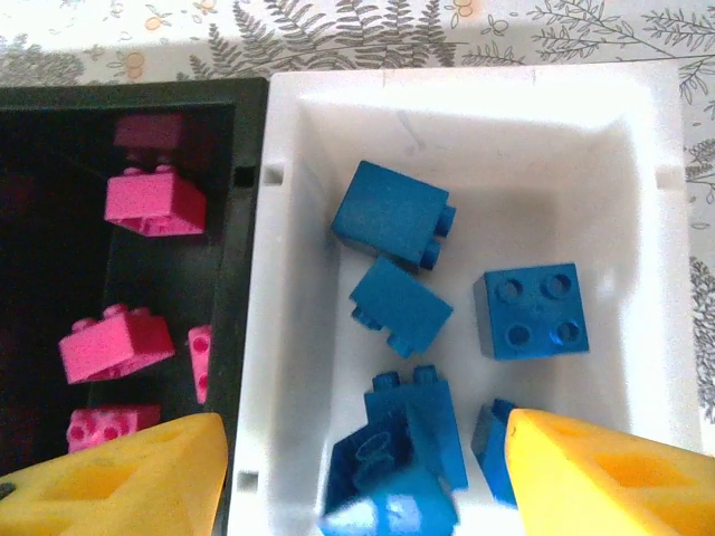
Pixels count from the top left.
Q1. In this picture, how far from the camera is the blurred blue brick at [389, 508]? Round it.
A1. 12 cm

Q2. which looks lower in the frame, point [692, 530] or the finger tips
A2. point [692, 530]

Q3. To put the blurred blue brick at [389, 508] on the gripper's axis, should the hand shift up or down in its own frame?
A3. down

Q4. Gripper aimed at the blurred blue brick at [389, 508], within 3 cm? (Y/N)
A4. N

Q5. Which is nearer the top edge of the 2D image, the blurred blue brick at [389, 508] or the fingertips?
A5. the fingertips

